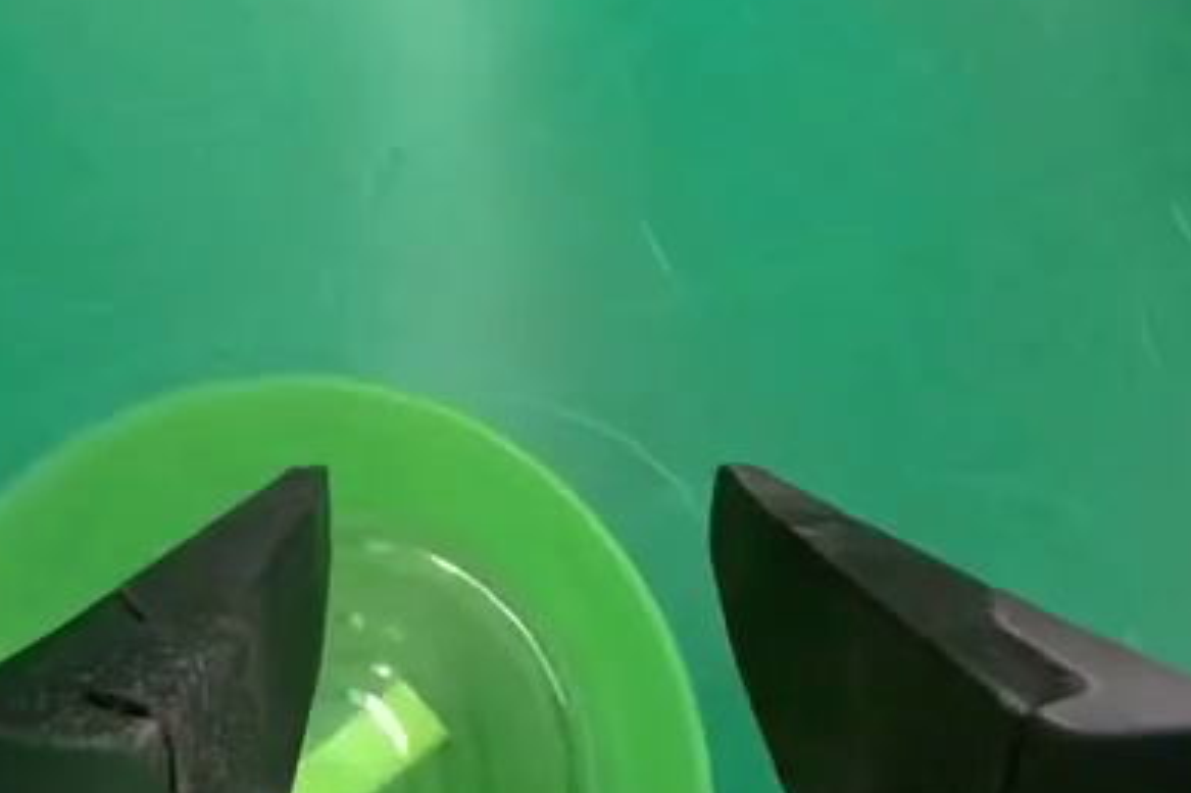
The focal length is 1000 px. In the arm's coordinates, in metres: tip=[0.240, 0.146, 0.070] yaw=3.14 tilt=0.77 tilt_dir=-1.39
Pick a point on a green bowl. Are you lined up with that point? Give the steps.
Green bowl: pixel (488, 693)
Going straight down, the gripper lands at: (594, 632)
Error right in the image ~ -0.020 m
Error up in the image ~ -0.010 m
Image right, in the arm's axes = (cos(yaw), sin(yaw)) = (cos(3.14), sin(3.14)) = (-1.000, 0.002)
Image up, in the arm's axes = (-sin(yaw), cos(yaw)) = (-0.002, -1.000)
Move = error right * image right + error up * image up = -0.020 * (-1.000, 0.002) + (-0.010) * (-0.002, -1.000) = (0.020, 0.010) m
New position = tip + move = (0.240, 0.146) + (0.020, 0.010) = (0.260, 0.156) m
Distance to move = sqrt(0.020**2 + 0.010**2) = 0.022 m
Lined up (within 0.02 m)? 0.022 >= 0.02, so no
